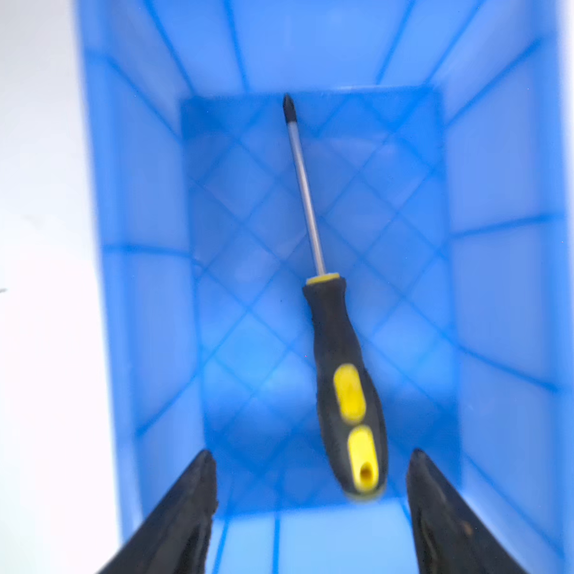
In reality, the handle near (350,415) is 2.2 centimetres wide.
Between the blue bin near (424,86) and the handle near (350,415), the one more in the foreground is the handle.
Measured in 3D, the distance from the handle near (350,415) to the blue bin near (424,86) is 13.5 centimetres.
